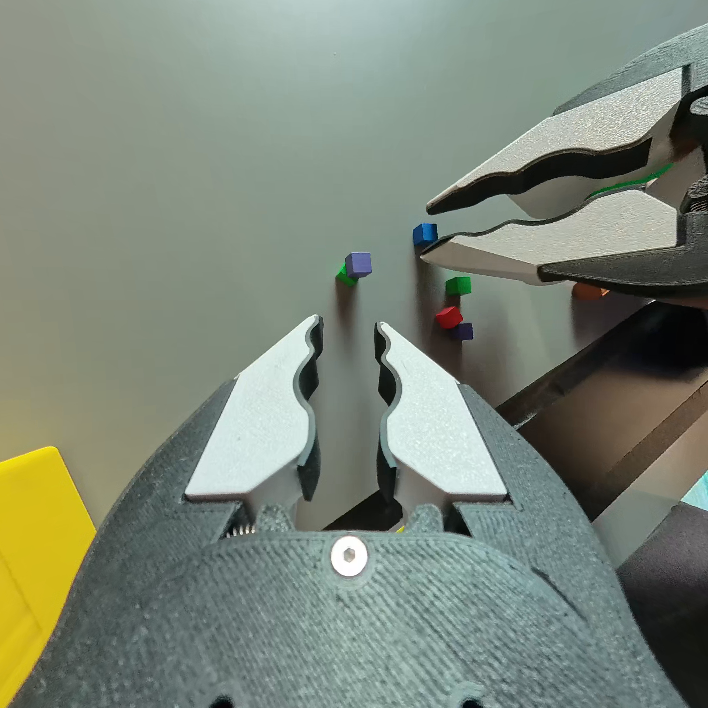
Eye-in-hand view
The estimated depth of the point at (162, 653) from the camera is 4.0 cm.
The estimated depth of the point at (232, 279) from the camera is 14.5 cm.
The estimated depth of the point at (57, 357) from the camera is 12.3 cm.
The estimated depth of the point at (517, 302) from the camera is 20.7 cm.
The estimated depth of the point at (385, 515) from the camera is 17.3 cm.
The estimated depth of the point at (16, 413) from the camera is 11.8 cm.
